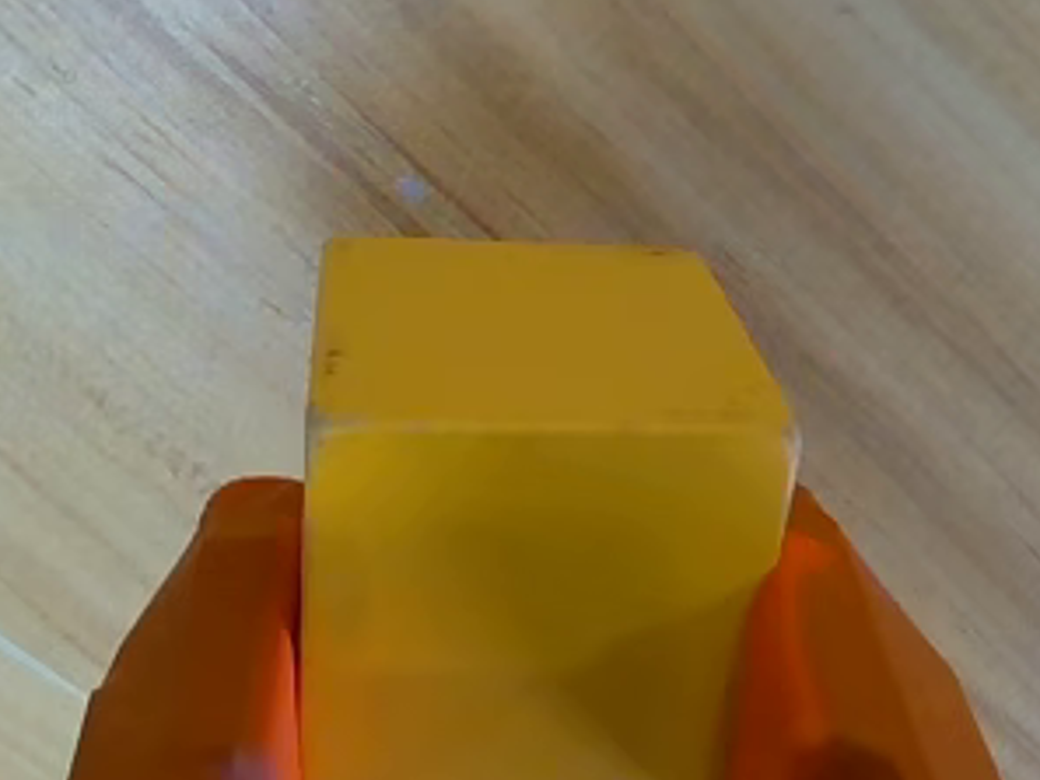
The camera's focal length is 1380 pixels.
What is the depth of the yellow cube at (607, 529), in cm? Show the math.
Actual span ≈ 4.1 cm
Endpoints: (305, 518), (777, 536)
Span in the image = √((777 - 305)² + (536 - 518)²) = 472 px
Distance = focal length × actual span / span in the image = 1380 × 4.1 / 472 = 12.0 cm
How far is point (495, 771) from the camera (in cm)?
12.8
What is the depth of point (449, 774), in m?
0.128
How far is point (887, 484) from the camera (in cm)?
20.8
